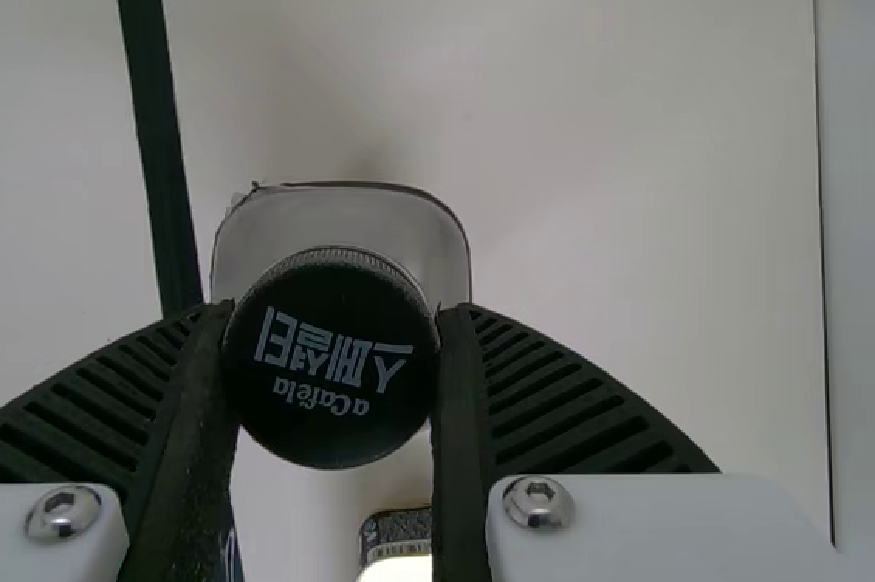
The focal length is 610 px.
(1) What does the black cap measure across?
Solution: I'd estimate 0.037m.
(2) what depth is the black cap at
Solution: Around 0.106m.
